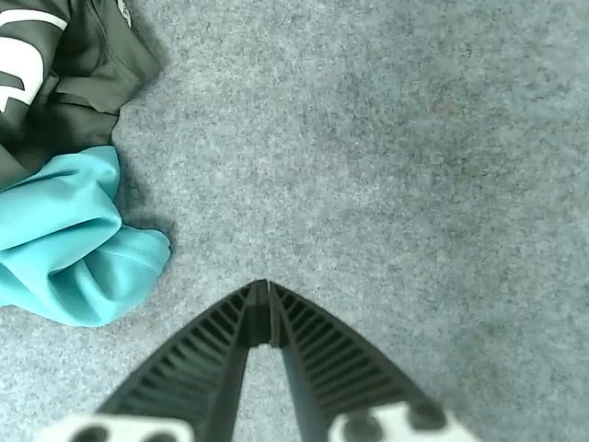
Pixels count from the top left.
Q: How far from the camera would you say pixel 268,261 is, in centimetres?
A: Roughly 26.0 centimetres.
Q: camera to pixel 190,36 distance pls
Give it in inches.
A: 10.0 inches from the camera.
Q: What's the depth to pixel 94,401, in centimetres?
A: Looks like 27.7 centimetres.
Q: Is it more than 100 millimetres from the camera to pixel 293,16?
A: yes
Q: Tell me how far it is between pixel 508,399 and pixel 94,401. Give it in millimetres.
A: Close to 264 millimetres.
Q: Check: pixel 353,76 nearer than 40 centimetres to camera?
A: yes
